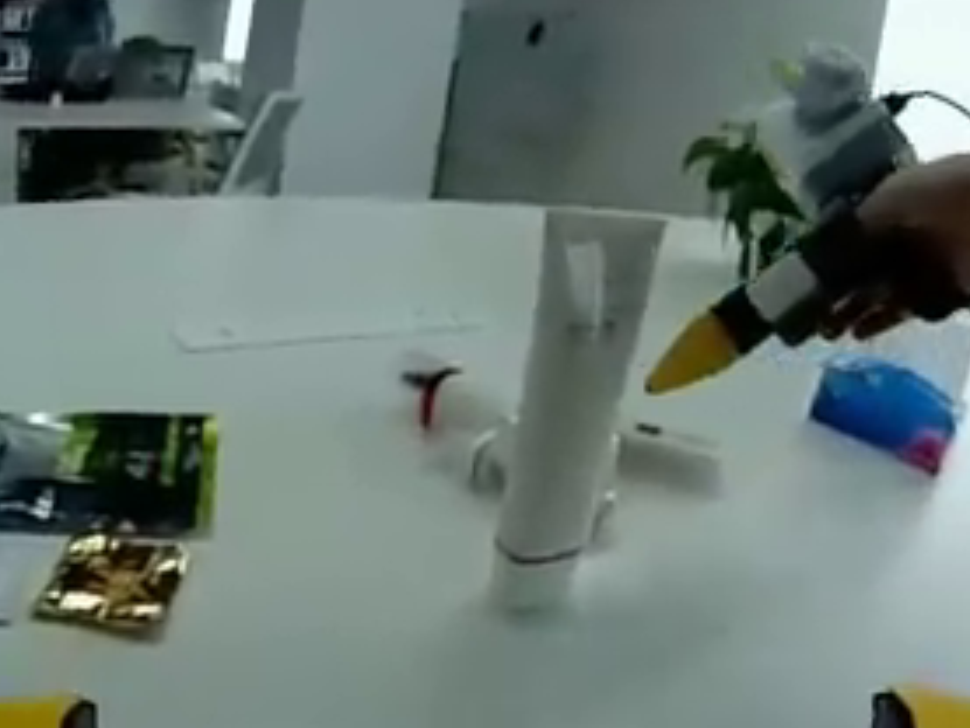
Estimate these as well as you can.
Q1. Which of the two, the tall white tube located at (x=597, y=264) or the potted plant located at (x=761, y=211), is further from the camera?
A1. the potted plant

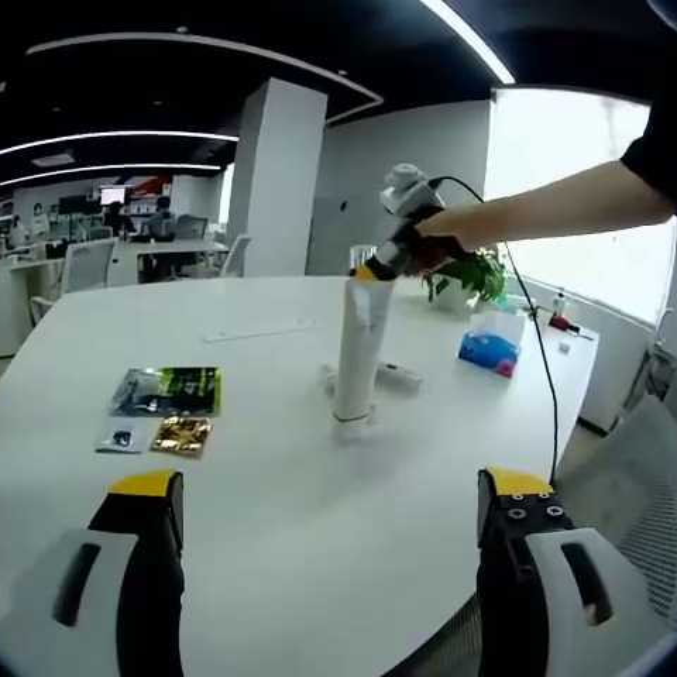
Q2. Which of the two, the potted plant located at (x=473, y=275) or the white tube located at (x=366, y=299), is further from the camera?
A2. the potted plant

